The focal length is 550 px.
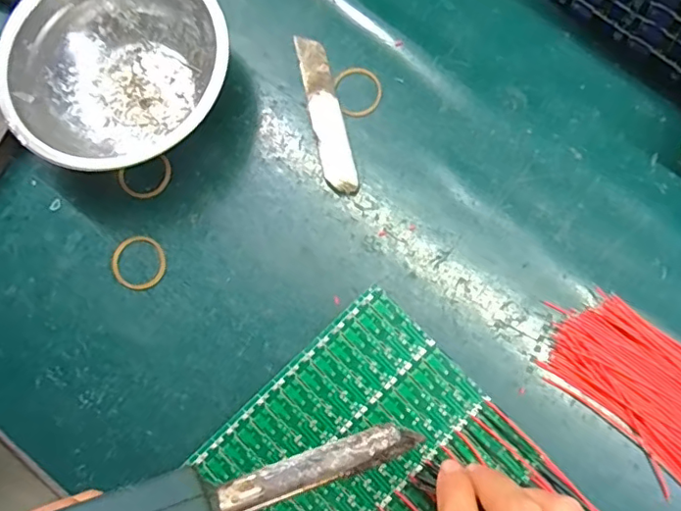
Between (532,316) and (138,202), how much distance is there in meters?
0.24

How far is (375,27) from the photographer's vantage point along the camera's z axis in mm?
348

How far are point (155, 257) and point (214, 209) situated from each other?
0.04m

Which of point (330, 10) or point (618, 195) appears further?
point (330, 10)

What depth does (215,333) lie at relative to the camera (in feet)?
1.02

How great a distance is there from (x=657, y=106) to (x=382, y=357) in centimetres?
21.8

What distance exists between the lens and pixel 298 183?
32.9 cm

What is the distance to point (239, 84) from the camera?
347mm

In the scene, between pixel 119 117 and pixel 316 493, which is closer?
pixel 316 493

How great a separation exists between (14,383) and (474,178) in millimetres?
287

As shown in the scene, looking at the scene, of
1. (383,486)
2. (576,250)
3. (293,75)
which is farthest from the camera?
(293,75)

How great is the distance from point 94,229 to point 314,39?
17.6 centimetres

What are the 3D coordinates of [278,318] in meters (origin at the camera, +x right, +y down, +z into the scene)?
(-0.034, 0.036, 0.311)

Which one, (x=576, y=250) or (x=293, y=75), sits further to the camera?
(x=293, y=75)

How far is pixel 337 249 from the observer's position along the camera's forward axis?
0.32m

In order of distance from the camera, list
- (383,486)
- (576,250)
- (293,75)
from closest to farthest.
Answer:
(383,486) < (576,250) < (293,75)

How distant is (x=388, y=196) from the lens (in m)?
0.32

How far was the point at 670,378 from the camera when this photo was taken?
11.05 inches

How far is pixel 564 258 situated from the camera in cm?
30.7

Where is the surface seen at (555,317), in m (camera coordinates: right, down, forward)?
(0.118, 0.034, 0.299)

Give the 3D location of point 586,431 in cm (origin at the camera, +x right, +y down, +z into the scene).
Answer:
(13.0, 9.3, 28.4)

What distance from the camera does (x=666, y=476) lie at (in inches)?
10.79
